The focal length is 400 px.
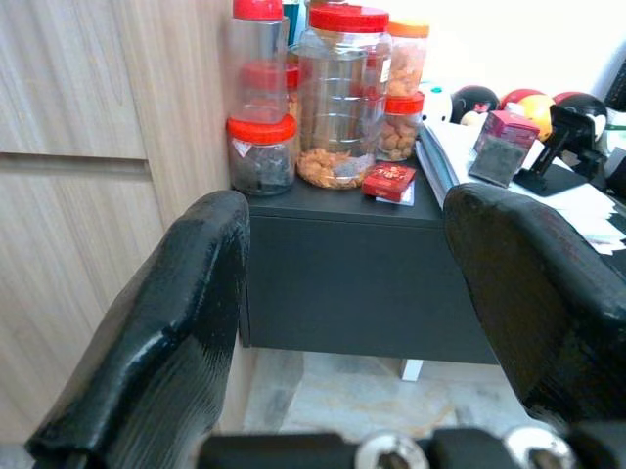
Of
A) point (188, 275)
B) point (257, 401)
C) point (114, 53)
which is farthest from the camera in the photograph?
point (257, 401)

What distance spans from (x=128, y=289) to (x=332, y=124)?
56.8cm

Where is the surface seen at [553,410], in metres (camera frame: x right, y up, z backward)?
(0.040, -0.030, -0.064)

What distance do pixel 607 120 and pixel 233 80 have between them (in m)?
0.745

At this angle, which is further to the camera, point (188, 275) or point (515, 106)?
point (515, 106)

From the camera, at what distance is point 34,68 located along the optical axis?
32.0 cm

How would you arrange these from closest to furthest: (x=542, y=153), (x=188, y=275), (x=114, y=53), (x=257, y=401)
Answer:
(x=188, y=275)
(x=114, y=53)
(x=542, y=153)
(x=257, y=401)

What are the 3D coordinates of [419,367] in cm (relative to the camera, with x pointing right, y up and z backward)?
(24.8, -31.7, -90.8)

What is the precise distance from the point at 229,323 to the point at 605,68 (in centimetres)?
101.0

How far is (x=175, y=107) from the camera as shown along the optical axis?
1.200 ft

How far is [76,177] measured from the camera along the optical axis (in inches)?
14.94

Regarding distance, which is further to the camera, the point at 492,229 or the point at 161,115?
the point at 161,115

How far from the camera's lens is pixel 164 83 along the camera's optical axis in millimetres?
338

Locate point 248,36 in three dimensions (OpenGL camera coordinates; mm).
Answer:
(-80, 250, -515)

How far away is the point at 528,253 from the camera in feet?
0.214

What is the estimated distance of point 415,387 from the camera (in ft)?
3.070

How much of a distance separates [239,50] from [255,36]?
1.10 inches

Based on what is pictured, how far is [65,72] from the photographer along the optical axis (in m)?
0.320

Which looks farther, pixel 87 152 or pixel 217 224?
pixel 87 152

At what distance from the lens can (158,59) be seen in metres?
0.323

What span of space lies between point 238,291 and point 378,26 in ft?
1.728

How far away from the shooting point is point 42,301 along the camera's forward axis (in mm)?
487

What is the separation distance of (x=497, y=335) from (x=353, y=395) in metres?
0.913
